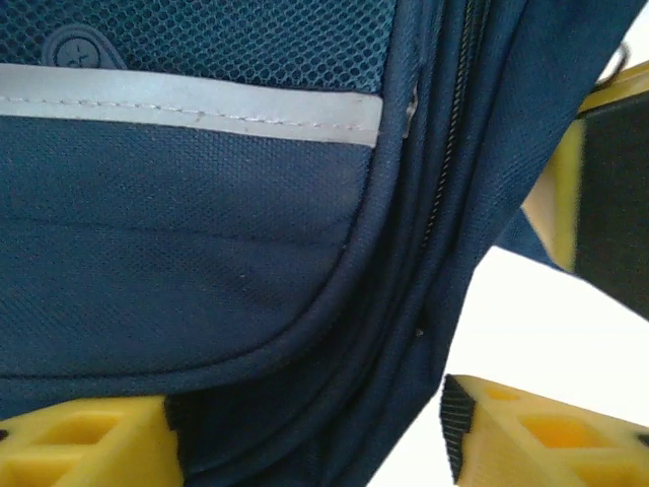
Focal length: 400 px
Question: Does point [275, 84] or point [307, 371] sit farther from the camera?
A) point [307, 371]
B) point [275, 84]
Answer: A) point [307, 371]

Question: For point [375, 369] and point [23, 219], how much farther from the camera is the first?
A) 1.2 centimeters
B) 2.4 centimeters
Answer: B) 2.4 centimeters

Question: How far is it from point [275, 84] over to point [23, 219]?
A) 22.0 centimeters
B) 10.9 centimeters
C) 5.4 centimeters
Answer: C) 5.4 centimeters

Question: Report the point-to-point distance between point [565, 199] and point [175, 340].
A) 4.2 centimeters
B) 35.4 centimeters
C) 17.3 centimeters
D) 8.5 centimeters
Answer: D) 8.5 centimeters

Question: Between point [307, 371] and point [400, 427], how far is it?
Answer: 2.8 centimeters.

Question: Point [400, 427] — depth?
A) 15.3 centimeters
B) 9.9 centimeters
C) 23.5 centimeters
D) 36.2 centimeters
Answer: B) 9.9 centimeters

